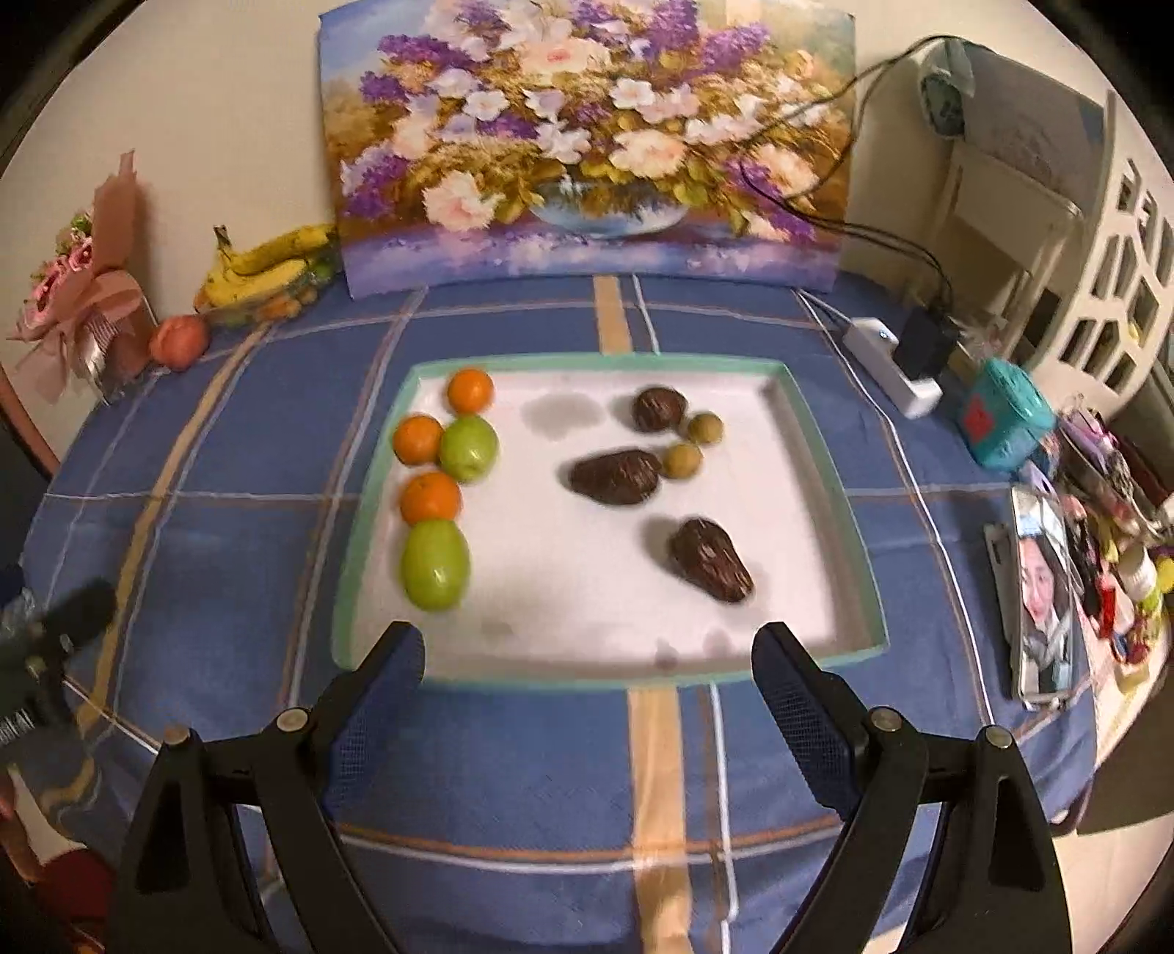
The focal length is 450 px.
Query: Is the brown fruit at <621, 478> positioned on the right or on the left of the white power strip, as seen in the image?
Result: left
Query: Which way across the photo must the flower painting be dragged so that it reaches the white power strip? Answer right or left.
Result: right
Query: Is the brown fruit at <621, 478> too wide to be grasped by fingers that can open only to 1 cm?
Result: yes
Query: To reach the flower painting, which vertical direction in the picture must the white power strip travel?
Result: up
Query: To get to the flower painting, what vertical direction in the photo does the brown fruit at <621, 478> need to move in?
Result: up
